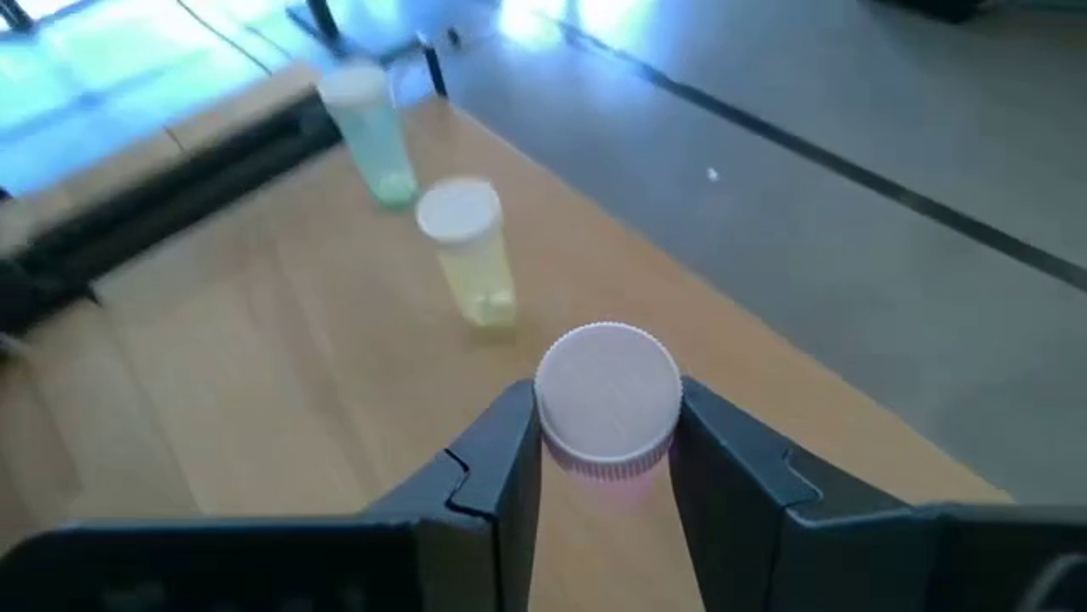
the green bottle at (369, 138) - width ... 2.4cm
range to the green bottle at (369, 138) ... 23.2cm
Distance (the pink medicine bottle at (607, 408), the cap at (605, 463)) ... 0.9cm
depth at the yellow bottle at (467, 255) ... 17.9cm
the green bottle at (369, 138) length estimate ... 6.5cm
